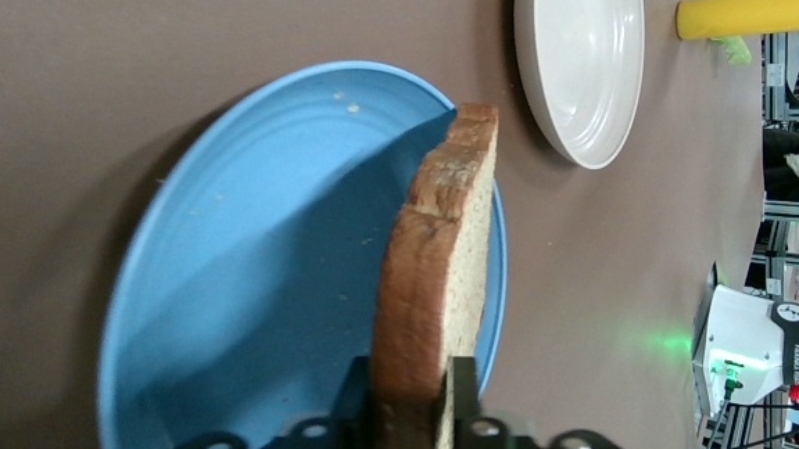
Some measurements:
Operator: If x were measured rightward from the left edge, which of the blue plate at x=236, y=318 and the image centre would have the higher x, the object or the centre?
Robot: The centre
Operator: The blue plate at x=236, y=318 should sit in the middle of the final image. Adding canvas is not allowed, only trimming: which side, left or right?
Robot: Right
